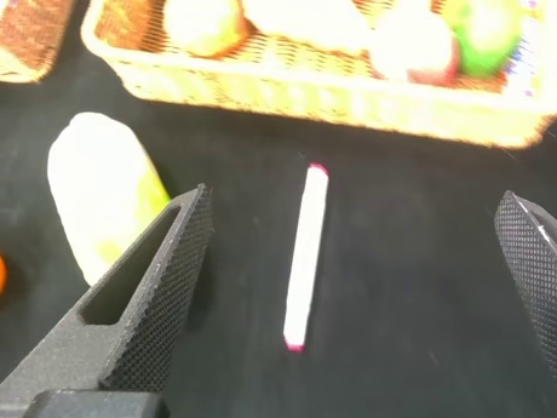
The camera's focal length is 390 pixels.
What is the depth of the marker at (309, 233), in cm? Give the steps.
Real size ≈ 16.0 cm
Endpoints: (291, 350), (320, 164)
Size in the image = sqrt((320 - 291)^2 + (350 - 164)^2) = 188 px
Distance from the camera = focal length * real size / size in the image = 390 * 16.0 / 188 = 33.2 cm
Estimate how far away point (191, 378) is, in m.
0.32
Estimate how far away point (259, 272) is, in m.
0.34
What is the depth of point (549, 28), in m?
0.33
